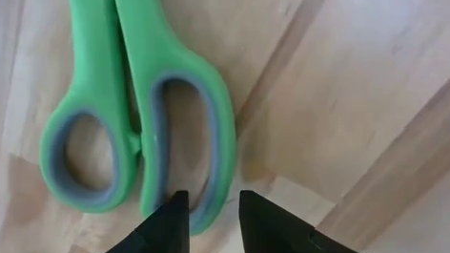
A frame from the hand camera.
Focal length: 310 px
The distance from the fingertips to the green-handled scissors is 6.9 cm.
